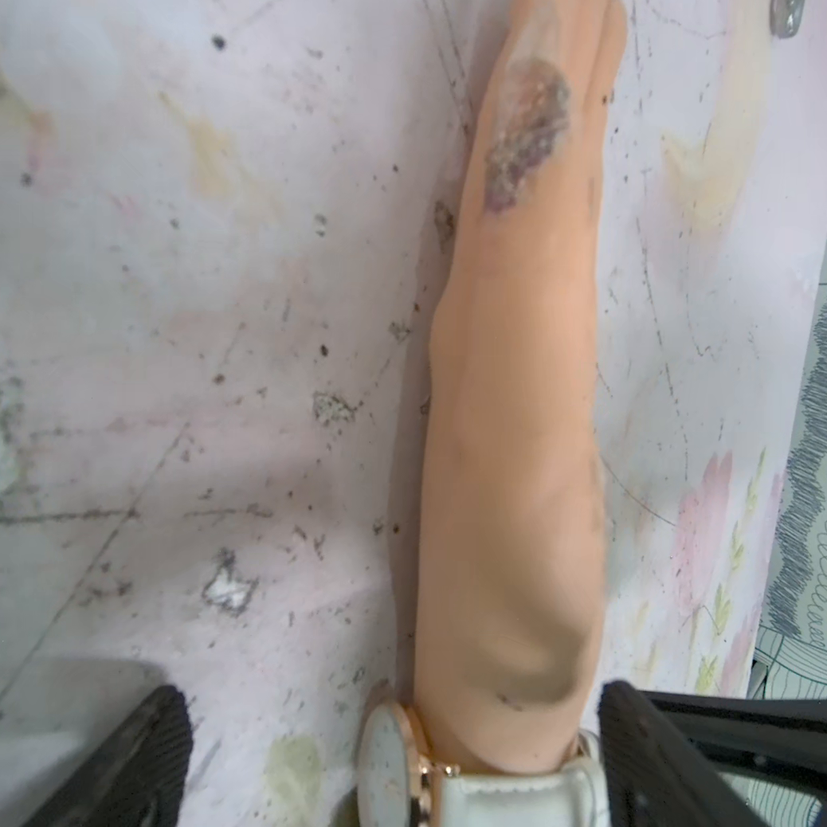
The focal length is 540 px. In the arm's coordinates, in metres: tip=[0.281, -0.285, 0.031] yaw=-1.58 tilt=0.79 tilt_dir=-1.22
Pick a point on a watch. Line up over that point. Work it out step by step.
Watch: pixel (447, 825)
Spot straight below the gripper: (327, 663)
Offset right in the picture: about 0.007 m
Offset up in the picture: about -0.021 m
Picture right, in the arm's axes = (cos(yaw), sin(yaw)) = (cos(-1.58), sin(-1.58)) = (-0.009, -1.000)
Picture up, in the arm's axes = (-sin(yaw), cos(yaw)) = (1.000, -0.009)
Move = offset right * picture right + offset up * picture up = 0.007 * (-0.009, -1.000) + (-0.021) * (1.000, -0.009) = (-0.021, -0.007) m
New position = tip + move = (0.281, -0.285) + (-0.021, -0.007) = (0.260, -0.292) m
Distance to move = sqrt((-0.021)^2 + (-0.007)^2) = 0.022 m
Lined up before the move (within 0.02 m)? 0.022 >= 0.02, so no
